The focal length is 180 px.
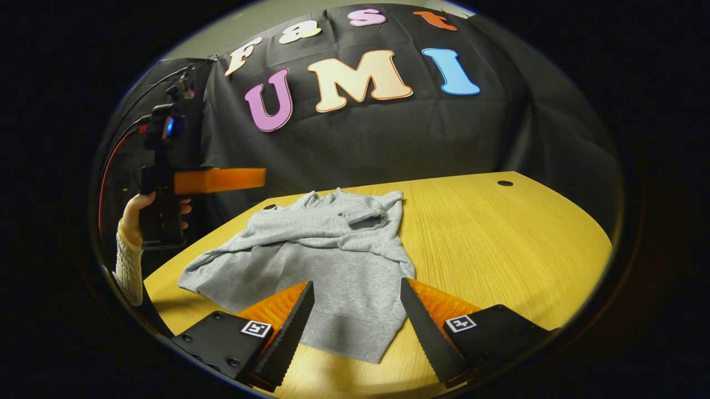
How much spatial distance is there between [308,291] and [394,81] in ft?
2.49

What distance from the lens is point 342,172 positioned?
720 mm

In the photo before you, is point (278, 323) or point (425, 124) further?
point (425, 124)

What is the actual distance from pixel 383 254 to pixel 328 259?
0.313 feet

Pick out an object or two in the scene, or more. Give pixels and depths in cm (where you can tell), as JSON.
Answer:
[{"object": "grey sweatshirt", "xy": [321, 260], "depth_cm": 29.1}, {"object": "cream knitted sleeve", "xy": [127, 266]}, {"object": "wooden table", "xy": [499, 238], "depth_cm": 22.6}]

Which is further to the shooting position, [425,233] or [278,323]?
[425,233]

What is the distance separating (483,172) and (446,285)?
64.7 centimetres

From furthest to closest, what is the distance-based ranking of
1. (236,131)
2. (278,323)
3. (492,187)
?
(236,131), (492,187), (278,323)

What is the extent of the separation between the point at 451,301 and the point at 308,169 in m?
0.75

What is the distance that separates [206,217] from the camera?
0.78 m

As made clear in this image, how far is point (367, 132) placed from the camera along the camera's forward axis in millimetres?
627

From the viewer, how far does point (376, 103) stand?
0.57 meters

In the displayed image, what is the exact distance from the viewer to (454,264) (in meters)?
0.21

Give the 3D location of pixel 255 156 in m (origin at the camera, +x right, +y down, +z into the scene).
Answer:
(-0.493, -0.271, 0.760)

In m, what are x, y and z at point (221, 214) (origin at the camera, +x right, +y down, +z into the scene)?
(-0.798, 0.070, 0.837)

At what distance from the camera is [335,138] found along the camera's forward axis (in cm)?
66.1

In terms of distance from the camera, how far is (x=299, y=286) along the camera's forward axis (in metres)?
0.13

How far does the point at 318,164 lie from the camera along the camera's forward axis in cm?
72.5
